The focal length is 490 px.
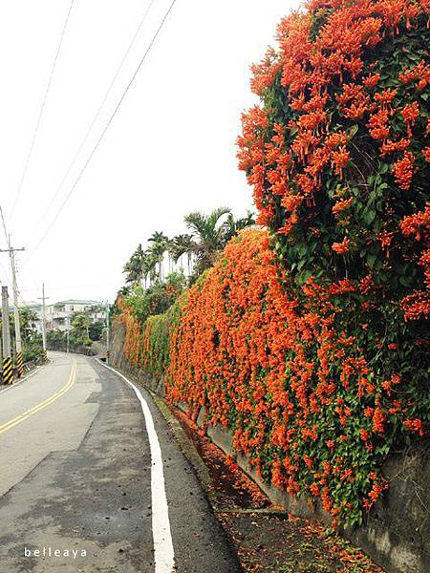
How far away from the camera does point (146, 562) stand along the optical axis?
4.30 meters

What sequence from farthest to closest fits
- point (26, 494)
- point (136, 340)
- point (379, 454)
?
point (136, 340) > point (26, 494) > point (379, 454)

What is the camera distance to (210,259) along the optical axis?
19.4m

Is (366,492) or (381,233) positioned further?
(366,492)

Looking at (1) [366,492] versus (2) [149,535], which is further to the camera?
(2) [149,535]

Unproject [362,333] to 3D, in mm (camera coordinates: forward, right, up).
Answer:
(3811, 1143, -366)

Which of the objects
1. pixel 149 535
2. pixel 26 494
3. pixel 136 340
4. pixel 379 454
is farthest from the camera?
pixel 136 340

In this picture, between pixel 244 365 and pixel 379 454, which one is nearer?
pixel 379 454

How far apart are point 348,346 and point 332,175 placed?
55.3 inches

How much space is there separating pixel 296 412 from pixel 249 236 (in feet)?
11.2

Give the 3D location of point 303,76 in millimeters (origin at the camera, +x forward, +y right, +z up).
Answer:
(3447, 619, 1469)

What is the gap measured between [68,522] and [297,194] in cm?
431

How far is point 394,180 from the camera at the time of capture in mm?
3098

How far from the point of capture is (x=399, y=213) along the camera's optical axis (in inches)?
125

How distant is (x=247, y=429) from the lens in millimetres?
7090

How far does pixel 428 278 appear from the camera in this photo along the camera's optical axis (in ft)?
9.95

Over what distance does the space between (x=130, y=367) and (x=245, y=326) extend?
29.9 meters

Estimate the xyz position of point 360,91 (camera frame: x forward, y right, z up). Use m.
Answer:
(3.30, 0.98, 1.31)

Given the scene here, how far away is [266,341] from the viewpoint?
6500 millimetres

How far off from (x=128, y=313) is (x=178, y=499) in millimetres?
33714

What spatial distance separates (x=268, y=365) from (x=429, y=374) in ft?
9.63

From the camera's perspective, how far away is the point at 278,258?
3924mm

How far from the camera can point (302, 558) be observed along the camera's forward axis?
13.9ft
